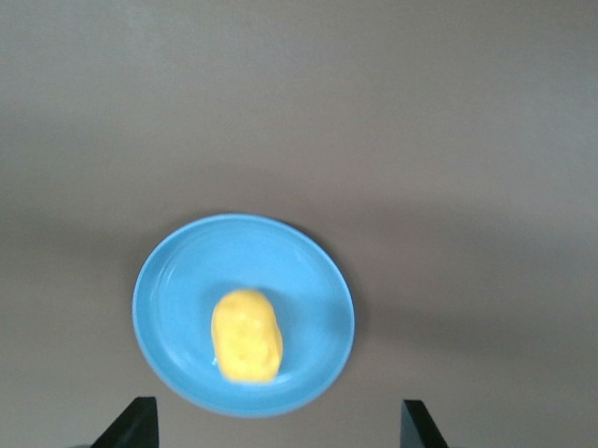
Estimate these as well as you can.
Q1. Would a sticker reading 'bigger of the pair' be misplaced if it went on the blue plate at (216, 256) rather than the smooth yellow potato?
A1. no

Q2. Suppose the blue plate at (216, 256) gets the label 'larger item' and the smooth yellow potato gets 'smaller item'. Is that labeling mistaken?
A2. no

